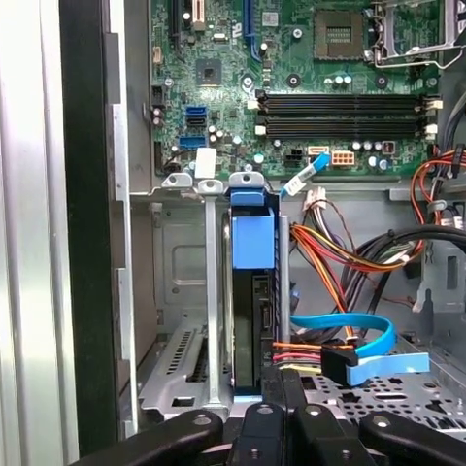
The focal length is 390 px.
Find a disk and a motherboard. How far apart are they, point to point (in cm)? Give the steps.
Disk: at (251, 301), depth ≈ 19.9 cm
Motherboard: at (327, 58), depth ≈ 32.2 cm
Gap across the image ≈ 19.5 cm
Depth gap = 32.2 − 19.9 = 12.3 cm
Distance = √(gap across the image² + depth gap²) = √(19.5² + 12.3²) = 23.1 cm
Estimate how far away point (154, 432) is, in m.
0.099
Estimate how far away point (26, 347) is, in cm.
35.5
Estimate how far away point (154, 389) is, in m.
0.219
